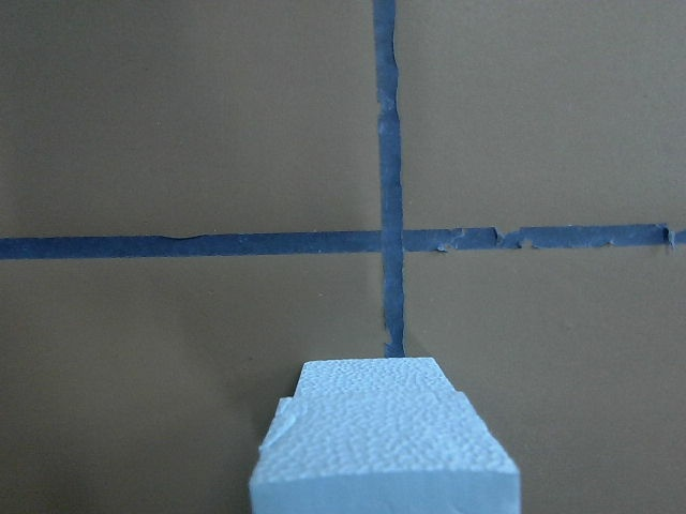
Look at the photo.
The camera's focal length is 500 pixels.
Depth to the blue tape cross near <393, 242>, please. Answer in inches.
9.0 inches
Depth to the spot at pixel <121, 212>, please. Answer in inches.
8.9 inches
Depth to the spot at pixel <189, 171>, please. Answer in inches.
8.9 inches
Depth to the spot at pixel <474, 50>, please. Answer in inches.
8.8 inches
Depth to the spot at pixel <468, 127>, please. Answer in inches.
8.8 inches
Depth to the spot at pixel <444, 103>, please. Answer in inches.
8.8 inches
